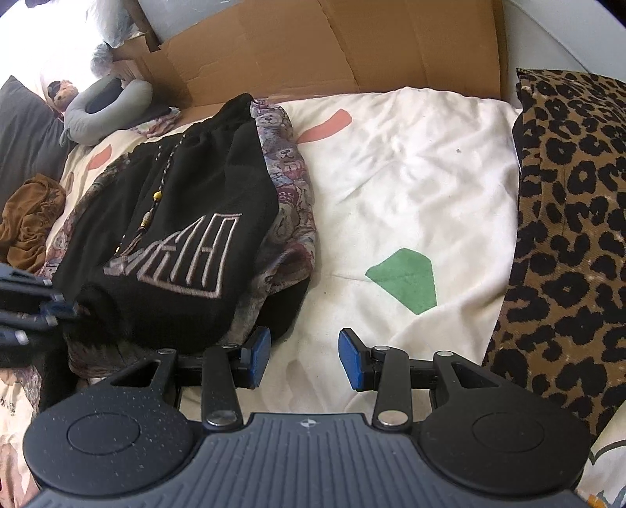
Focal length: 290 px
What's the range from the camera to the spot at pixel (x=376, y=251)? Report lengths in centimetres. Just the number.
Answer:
21.7
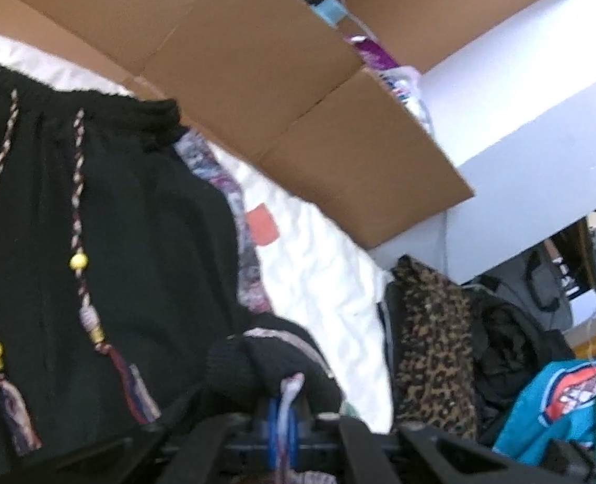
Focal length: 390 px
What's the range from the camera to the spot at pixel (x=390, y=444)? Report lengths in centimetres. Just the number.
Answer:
8.6
